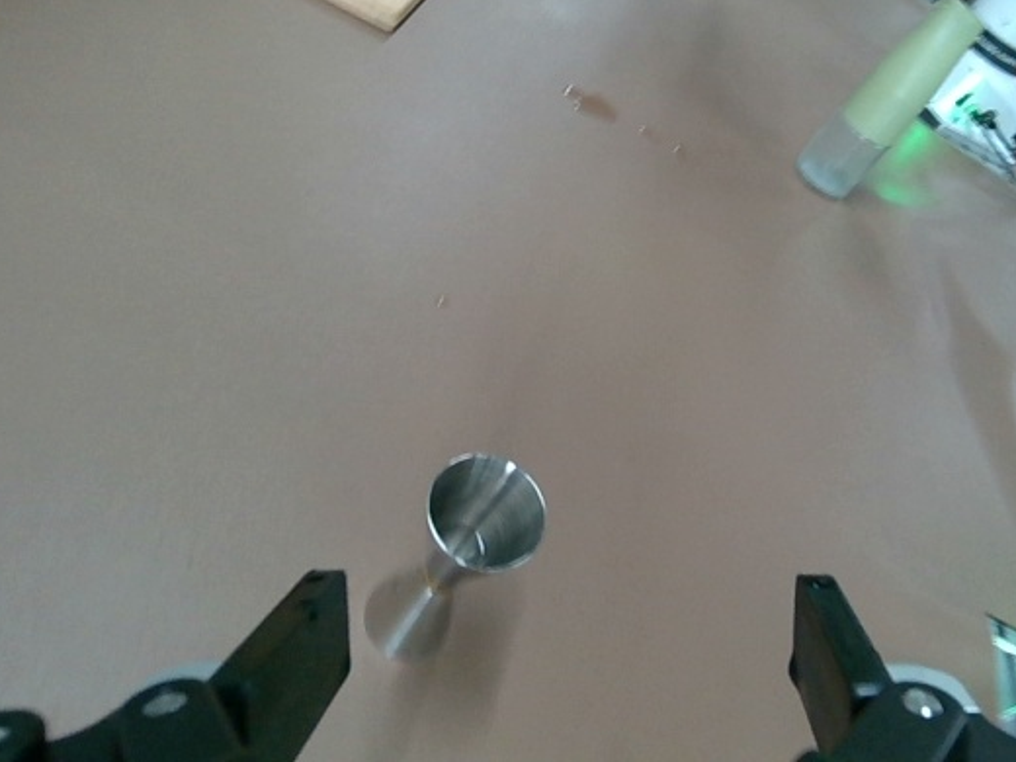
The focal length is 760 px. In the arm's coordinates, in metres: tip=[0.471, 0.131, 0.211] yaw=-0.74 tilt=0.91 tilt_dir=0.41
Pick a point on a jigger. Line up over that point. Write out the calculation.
Jigger: pixel (487, 507)
Where the gripper would land: below the image
Offset right in the image ≈ 0.018 m
Offset up in the image ≈ 0.083 m
Image right, in the arm's axes = (cos(yaw), sin(yaw)) = (cos(-0.74), sin(-0.74)) = (0.738, -0.674)
Image up, in the arm's axes = (-sin(yaw), cos(yaw)) = (0.674, 0.738)
Move = offset right · image right + offset up · image up = 0.018 · (0.738, -0.674) + 0.083 · (0.674, 0.738) = (0.069, 0.049) m
Goal = tip + move = (0.471, 0.131) + (0.069, 0.049) = (0.540, 0.180) m
Length of the move = √(0.069² + 0.049²) = 0.085 m
Lined up before the move (within 0.02 m)? 0.085 ≥ 0.02, so no
